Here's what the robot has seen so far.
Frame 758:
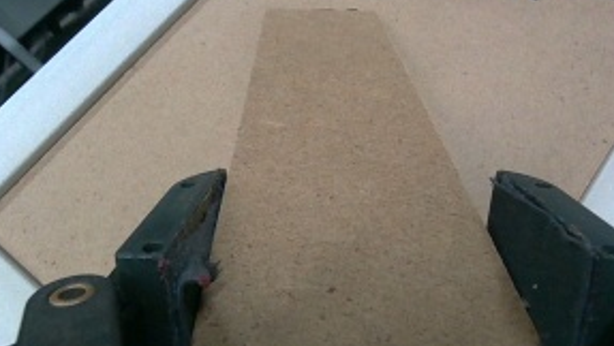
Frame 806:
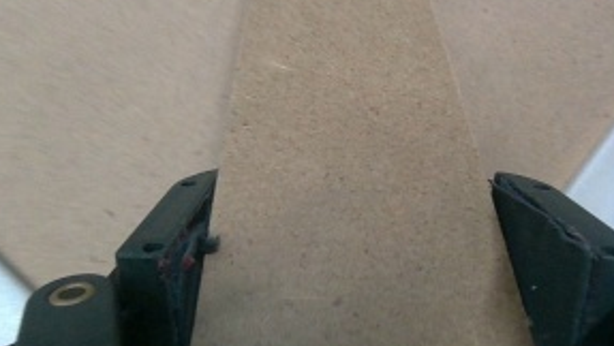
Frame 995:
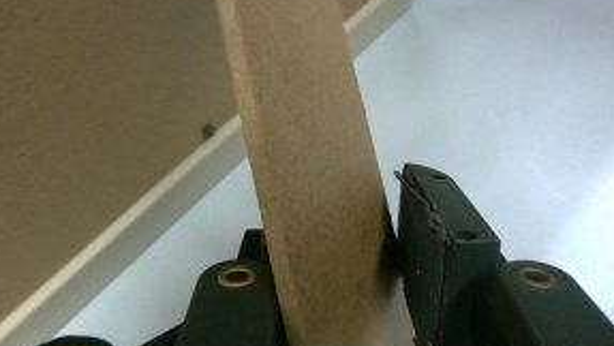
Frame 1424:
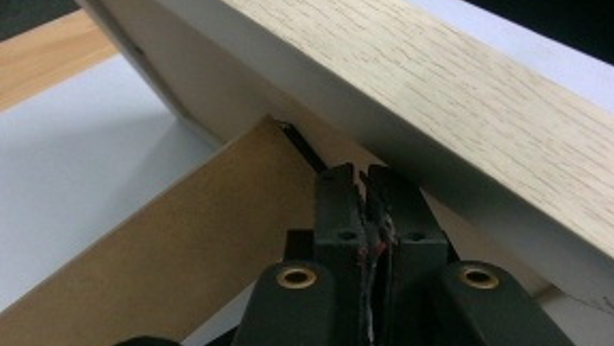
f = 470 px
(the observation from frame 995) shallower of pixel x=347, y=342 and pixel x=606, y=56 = pixel x=347, y=342
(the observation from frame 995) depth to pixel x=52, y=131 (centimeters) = 11.7
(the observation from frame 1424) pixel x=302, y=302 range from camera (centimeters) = 6.5
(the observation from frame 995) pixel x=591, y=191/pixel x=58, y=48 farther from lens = pixel x=591, y=191
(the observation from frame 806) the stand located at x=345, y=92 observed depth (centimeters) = 10.7
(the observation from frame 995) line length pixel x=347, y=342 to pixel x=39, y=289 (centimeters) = 11.5
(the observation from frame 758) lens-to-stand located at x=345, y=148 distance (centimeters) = 10.6
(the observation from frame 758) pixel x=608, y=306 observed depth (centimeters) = 6.8
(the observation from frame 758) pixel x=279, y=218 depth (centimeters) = 9.1
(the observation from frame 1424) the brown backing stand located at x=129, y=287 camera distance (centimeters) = 18.6
